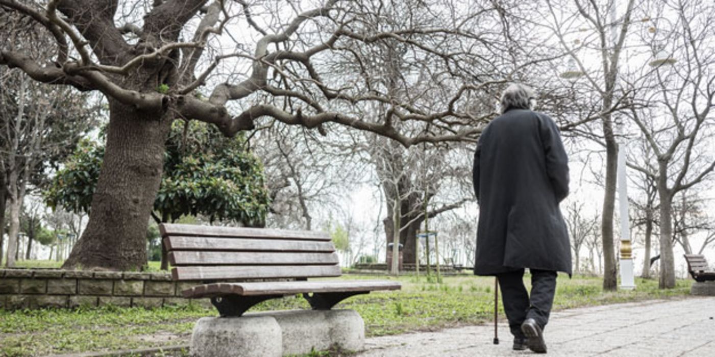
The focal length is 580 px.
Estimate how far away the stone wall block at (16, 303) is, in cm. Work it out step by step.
Opposite edges: (2, 302), (26, 302)
Physical span: about 28.5 cm
Span in the image = 26 - 2 = 24 px
Distance from the camera = focal length * physical span / span in the image = 580 * 28.5 / 24 = 688.8 cm
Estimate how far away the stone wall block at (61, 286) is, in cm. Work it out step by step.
Opposite edges: (46, 286), (76, 286)
Physical span: about 35.2 cm
Span in the image = 76 - 46 = 30 px
Distance from the camera = focal length * physical span / span in the image = 580 * 35.2 / 30 = 680.5 cm
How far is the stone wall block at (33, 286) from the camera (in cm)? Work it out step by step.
Opposite edges: (20, 286), (46, 286)
Physical span: about 29.9 cm
Span in the image = 46 - 20 = 26 px
Distance from the camera = focal length * physical span / span in the image = 580 * 29.9 / 26 = 667.0 cm
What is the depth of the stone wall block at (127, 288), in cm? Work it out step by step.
Opposite edges: (114, 287), (143, 288)
Physical span: about 37.1 cm
Span in the image = sqrt((143 - 114)^2 + (288 - 287)^2) = 29 px
Distance from the camera = focal length * physical span / span in the image = 580 * 37.1 / 29 = 742.0 cm
